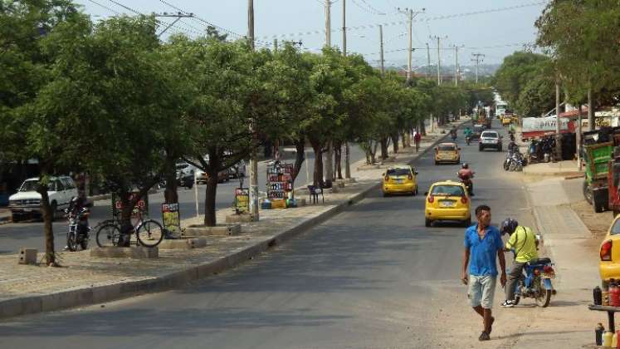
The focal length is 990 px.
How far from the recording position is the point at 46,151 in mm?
18375

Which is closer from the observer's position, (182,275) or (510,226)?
(510,226)

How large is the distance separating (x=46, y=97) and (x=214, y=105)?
8986mm

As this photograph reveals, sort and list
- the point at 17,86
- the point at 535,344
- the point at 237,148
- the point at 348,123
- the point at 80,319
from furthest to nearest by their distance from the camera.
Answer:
1. the point at 348,123
2. the point at 237,148
3. the point at 17,86
4. the point at 80,319
5. the point at 535,344

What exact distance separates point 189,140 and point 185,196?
102 feet

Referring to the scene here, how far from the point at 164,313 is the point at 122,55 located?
5830 mm

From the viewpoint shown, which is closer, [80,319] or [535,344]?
[535,344]

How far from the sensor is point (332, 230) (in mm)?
31797

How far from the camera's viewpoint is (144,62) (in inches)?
765

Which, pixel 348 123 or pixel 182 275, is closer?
pixel 182 275

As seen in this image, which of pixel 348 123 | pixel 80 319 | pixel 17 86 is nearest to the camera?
pixel 80 319

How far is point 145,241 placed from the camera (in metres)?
23.6

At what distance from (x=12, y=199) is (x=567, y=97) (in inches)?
973

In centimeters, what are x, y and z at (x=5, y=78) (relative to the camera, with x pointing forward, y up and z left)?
(1838, 179, 568)

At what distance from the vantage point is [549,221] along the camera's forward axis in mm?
32719

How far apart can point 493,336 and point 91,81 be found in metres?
9.17

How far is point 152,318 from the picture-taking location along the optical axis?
1473 cm

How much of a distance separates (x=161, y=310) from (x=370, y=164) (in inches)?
2410

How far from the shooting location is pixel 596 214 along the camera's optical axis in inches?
1332

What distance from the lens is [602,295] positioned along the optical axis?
37.6 feet

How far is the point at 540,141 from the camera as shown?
221ft

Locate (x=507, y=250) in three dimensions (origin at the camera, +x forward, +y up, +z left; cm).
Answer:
(1541, -119, -309)

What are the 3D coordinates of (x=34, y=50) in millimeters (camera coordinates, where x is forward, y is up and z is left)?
(19844, 2499, 5549)
